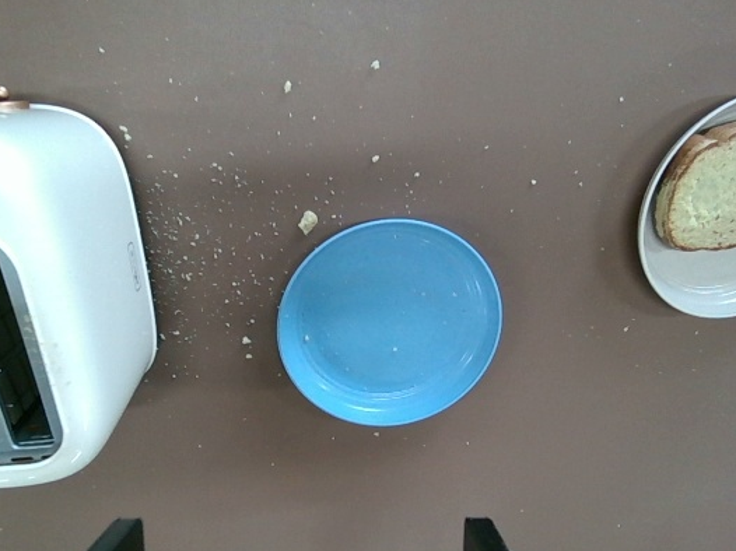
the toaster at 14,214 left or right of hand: left
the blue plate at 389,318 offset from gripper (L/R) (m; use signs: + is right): +0.054
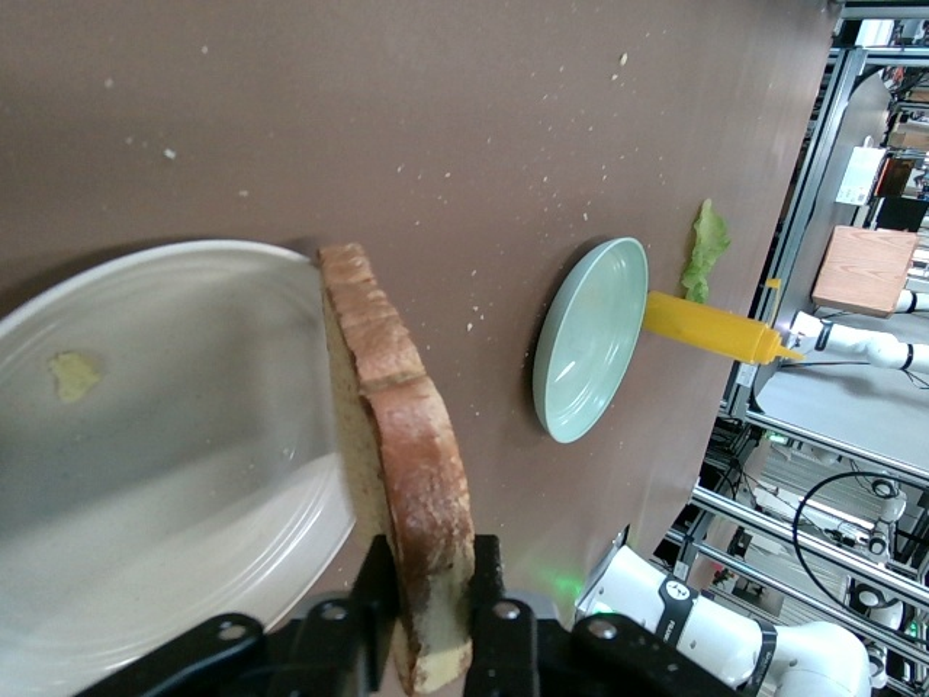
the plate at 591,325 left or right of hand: right
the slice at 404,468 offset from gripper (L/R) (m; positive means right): -0.003
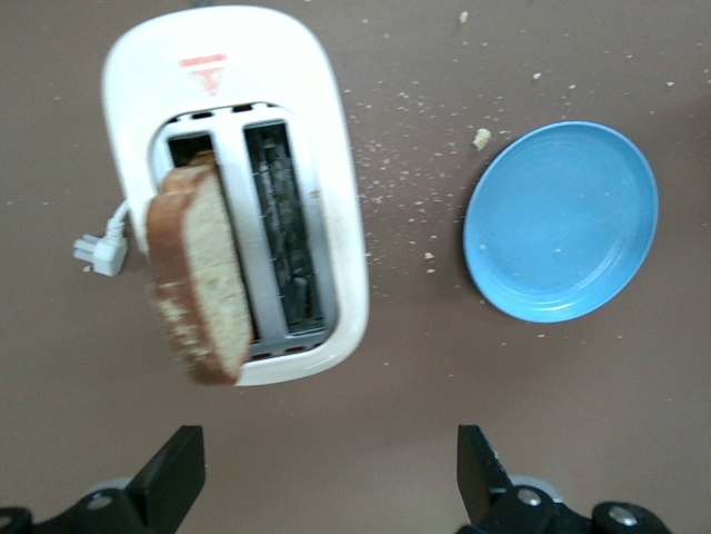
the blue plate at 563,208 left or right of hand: right
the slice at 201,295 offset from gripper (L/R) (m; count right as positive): -0.060
